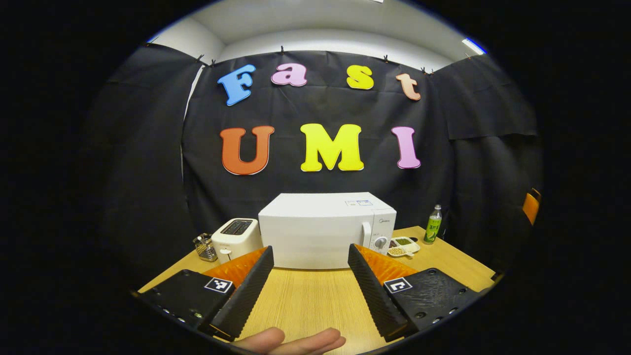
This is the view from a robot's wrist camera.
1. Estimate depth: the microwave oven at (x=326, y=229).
In this image, the depth of the microwave oven at (x=326, y=229) is roughly 43.4 centimeters.
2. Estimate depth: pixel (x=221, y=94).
In this image, the depth of pixel (x=221, y=94) is roughly 75.5 centimeters.
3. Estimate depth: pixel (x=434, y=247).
In this image, the depth of pixel (x=434, y=247) is roughly 50.7 centimeters.
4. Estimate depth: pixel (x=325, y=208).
In this image, the depth of pixel (x=325, y=208) is roughly 49.7 centimeters.
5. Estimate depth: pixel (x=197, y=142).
In this image, the depth of pixel (x=197, y=142) is roughly 74.9 centimeters.
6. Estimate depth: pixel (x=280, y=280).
In this image, the depth of pixel (x=280, y=280) is roughly 40.7 centimeters.
